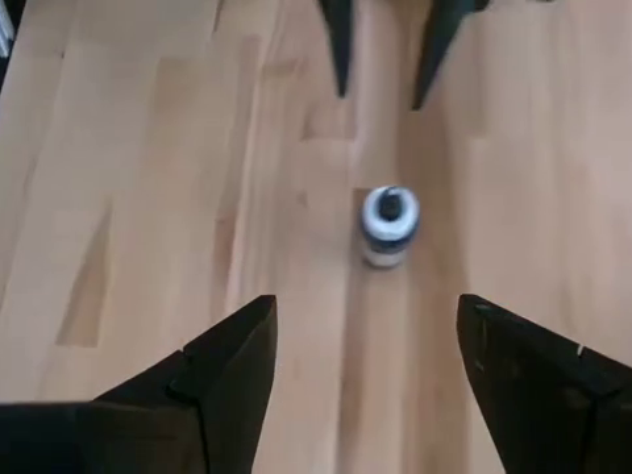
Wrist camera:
Q1. How far is the surface at (x=254, y=269) from where the picture was taken?
A1. Measured from the camera, the surface at (x=254, y=269) is 31.8 centimeters away.

Q2. What's the spatial distance between the surface at (x=574, y=38) and the surface at (x=254, y=269)?
A2. In the real scene, the surface at (x=574, y=38) and the surface at (x=254, y=269) are separated by 31.7 centimeters, point to point.

Q3. Camera distance of the surface at (x=574, y=38)?
A3. The distance between the camera and the surface at (x=574, y=38) comes out to 33.5 centimeters.

Q4. which one is more distant the surface at (x=220, y=267) or the surface at (x=229, y=323)
A4. Measured from the camera, the farther of the surface at (x=220, y=267) and the surface at (x=229, y=323) is the surface at (x=220, y=267).

Q5. Which one's nearer, the surface at (x=223, y=174) or the surface at (x=587, y=371)?
A5. The surface at (x=223, y=174) and the surface at (x=587, y=371) differ in depth, and the closer of them is the surface at (x=587, y=371).

